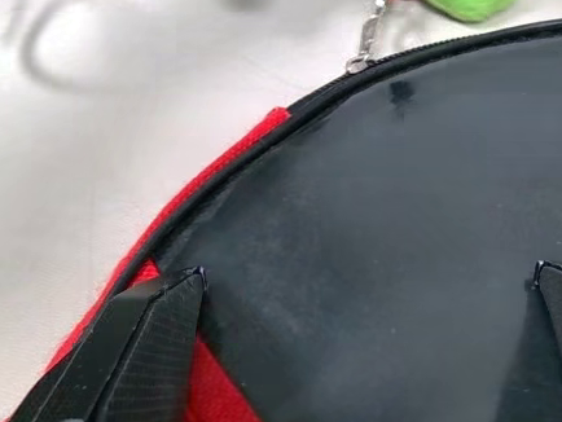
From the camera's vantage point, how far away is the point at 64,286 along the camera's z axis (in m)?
0.115

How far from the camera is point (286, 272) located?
106 mm

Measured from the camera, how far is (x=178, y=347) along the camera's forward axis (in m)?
0.083

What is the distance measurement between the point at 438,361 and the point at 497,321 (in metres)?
0.015

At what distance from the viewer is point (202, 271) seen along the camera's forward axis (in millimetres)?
103

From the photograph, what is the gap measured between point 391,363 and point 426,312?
0.043 ft

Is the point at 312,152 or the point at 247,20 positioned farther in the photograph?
the point at 247,20

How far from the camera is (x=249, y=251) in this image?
0.356ft

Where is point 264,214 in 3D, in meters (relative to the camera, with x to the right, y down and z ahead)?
(-0.003, 0.001, 0.112)

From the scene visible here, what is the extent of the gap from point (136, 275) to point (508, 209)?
0.268ft

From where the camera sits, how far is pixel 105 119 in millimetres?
146

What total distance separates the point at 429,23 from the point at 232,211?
9.5 cm

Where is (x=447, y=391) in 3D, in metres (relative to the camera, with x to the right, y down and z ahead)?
(0.031, 0.034, 0.092)

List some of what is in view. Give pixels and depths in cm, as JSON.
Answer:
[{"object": "case", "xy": [451, 266], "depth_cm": 10.6}]

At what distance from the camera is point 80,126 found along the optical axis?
0.477 feet

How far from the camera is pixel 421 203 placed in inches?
4.42

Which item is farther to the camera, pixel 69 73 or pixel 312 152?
pixel 69 73

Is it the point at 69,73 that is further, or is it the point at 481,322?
the point at 69,73
